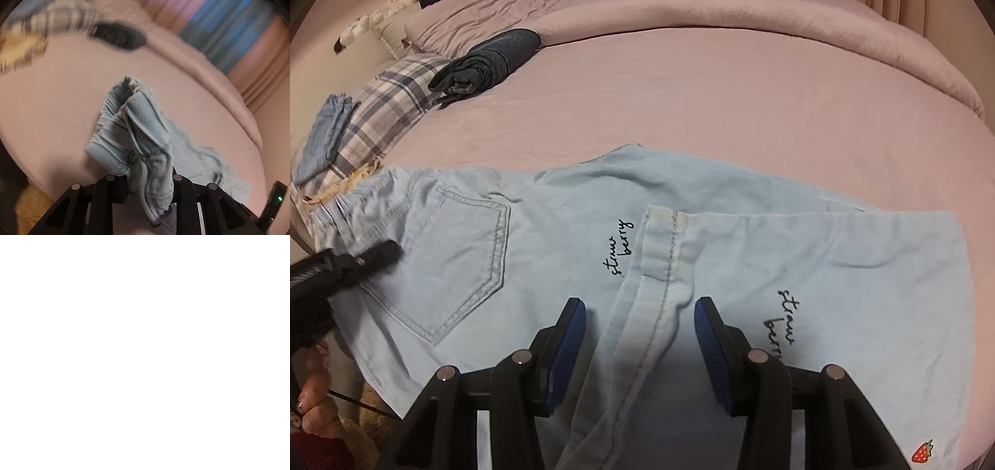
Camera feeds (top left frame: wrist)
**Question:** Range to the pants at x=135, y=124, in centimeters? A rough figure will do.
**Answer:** 7 cm

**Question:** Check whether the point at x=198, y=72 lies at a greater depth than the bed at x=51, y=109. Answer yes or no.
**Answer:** yes

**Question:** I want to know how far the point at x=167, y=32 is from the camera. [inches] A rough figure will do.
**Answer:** 33 in

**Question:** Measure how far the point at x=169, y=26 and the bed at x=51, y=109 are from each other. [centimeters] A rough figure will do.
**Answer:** 143 cm

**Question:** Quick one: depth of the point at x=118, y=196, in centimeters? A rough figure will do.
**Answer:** 7 cm

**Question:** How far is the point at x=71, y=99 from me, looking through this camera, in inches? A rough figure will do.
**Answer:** 7 in

